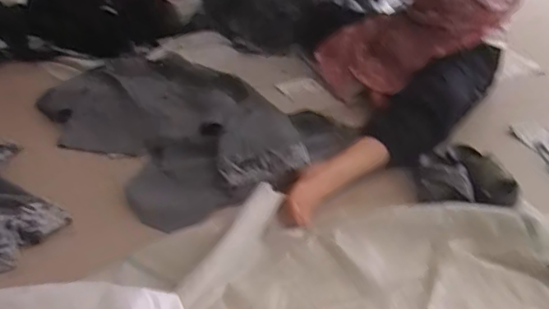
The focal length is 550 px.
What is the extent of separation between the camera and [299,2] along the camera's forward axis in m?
1.801

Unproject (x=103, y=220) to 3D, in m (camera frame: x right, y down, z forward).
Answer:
(-0.345, 0.134, 1.109)

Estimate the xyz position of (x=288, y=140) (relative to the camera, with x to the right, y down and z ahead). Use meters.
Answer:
(0.031, -0.033, 1.250)

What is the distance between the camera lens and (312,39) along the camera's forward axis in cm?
187.8

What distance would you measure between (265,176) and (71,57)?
32.22 inches

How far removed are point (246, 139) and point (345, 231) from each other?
33.2cm

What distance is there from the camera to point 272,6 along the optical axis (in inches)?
70.03

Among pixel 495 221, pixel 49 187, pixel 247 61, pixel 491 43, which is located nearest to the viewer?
pixel 495 221

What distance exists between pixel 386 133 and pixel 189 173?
1.521ft

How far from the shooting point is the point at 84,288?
59.2 cm

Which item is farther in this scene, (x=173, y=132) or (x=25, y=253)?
(x=173, y=132)

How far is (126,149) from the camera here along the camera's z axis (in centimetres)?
127.9

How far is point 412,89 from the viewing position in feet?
4.320

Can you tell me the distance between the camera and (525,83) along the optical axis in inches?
62.65

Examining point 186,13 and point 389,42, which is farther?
point 186,13

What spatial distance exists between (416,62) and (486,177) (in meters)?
0.496

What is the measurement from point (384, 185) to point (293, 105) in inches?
16.70

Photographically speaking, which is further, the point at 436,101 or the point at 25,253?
the point at 436,101

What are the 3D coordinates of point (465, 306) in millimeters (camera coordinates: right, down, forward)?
(311, 247, 893)

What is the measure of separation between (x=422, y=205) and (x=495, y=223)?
13.4 cm

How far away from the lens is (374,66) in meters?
1.561

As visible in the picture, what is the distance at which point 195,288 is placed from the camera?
0.837 metres

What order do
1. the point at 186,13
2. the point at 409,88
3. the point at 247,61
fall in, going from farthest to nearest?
the point at 186,13
the point at 247,61
the point at 409,88
